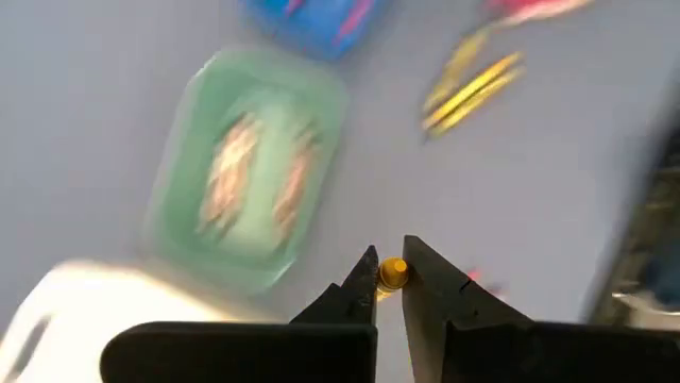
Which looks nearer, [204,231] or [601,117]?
[204,231]

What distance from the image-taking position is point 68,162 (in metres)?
0.293

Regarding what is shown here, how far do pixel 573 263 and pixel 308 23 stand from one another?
0.325 m

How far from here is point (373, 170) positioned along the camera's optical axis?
30.7 cm

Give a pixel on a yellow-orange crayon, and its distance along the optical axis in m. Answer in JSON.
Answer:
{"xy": [392, 273], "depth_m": 0.089}

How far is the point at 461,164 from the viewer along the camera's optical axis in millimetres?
311

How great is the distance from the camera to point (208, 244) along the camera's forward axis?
0.959 feet

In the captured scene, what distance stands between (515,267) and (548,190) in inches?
3.03

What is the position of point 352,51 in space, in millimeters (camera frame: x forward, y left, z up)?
(307, -8, 128)

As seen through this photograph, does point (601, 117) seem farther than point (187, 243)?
Yes

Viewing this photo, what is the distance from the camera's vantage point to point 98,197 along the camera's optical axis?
294mm

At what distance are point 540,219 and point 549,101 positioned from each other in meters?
0.110

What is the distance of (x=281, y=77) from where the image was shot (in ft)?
0.995

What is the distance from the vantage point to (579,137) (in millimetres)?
318

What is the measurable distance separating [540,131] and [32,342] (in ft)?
1.581

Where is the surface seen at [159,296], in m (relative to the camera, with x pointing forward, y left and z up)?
(0.295, 0.158, -0.087)

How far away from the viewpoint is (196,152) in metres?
0.298
